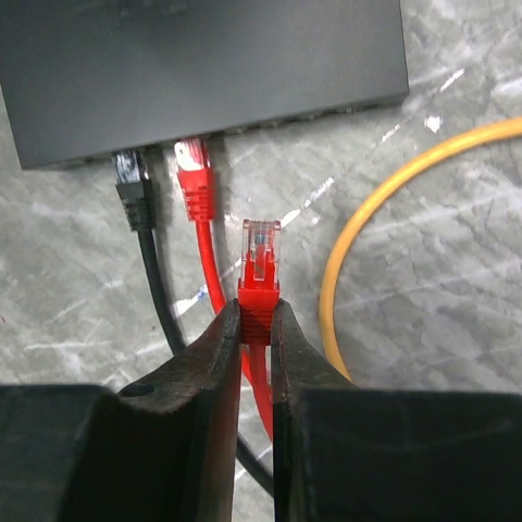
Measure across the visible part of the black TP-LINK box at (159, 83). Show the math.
True size ≈ 16.0 cm
Endpoints: (1, 83), (407, 83)
Apparent size = 407 - 1 = 406 px
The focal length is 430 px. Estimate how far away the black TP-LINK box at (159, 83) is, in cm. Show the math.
Depth = focal length · true size / apparent size = 430 · 16.0 / 406 = 16.9 cm
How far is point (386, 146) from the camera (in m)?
0.175
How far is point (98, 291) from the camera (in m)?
0.213
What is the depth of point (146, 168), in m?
0.194
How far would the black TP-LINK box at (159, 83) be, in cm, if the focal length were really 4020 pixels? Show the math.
Depth = focal length · true size / apparent size = 4020 · 16.0 / 406 = 158.4 cm
